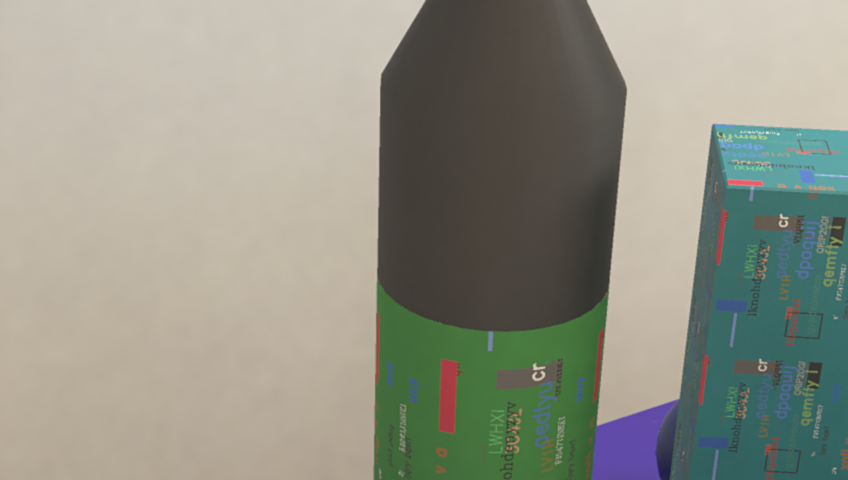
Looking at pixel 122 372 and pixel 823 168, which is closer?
pixel 823 168

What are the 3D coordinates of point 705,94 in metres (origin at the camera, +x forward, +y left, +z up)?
(1.087, -0.189, 0.098)

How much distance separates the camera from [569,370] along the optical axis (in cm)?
59.3

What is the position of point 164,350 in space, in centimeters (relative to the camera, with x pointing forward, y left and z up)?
(94.5, 15.2, -6.5)

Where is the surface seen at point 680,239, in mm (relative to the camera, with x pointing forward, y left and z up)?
(1133, -180, 0)

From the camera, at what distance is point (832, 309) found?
0.565 meters

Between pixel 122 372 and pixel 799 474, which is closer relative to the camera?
pixel 799 474

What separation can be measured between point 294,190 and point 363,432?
0.628 ft

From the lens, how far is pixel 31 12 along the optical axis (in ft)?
2.681

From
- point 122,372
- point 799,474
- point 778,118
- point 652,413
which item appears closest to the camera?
point 799,474

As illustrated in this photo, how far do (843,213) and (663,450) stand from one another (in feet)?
0.644

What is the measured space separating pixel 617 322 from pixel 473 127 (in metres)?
0.614

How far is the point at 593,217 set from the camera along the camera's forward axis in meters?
0.569

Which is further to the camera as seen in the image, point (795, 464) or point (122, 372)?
point (122, 372)

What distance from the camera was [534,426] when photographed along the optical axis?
1.955 feet

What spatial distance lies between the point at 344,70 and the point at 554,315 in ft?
1.263

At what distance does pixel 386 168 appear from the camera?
57.6 centimetres

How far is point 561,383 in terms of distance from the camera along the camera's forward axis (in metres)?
0.593

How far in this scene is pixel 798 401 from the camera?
1.913ft

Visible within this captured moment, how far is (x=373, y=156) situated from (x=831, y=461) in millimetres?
433

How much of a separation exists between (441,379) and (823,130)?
167 mm

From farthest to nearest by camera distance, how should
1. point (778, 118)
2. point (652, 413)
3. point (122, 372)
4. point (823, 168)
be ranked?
point (778, 118)
point (122, 372)
point (652, 413)
point (823, 168)

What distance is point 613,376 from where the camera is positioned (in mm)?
1155
